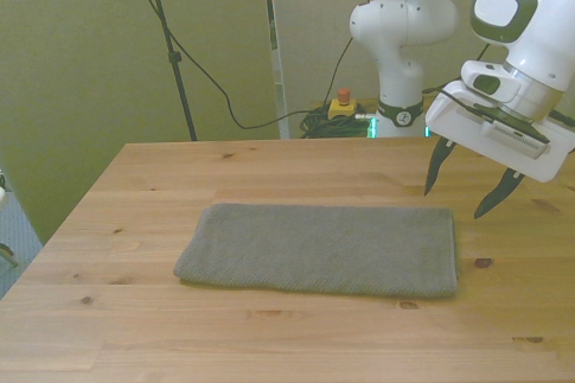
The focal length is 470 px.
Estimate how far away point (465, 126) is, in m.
0.64
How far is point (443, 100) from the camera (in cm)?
62.6
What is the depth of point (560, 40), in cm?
55.3
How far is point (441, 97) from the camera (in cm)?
62.9
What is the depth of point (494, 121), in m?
0.64
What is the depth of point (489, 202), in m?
0.69
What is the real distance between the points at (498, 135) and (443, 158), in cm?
8.0
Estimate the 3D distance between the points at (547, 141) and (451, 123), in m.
0.13
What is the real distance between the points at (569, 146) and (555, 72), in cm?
11.5
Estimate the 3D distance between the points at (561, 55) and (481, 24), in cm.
11.2
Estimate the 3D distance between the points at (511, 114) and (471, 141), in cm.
6.5
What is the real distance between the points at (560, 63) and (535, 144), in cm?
11.8
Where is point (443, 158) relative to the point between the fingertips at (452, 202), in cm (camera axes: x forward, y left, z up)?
-4.0, 2.2, 6.6
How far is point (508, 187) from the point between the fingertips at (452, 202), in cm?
8.3
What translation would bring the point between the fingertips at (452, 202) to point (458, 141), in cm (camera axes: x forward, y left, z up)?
-5.1, 0.5, 8.9
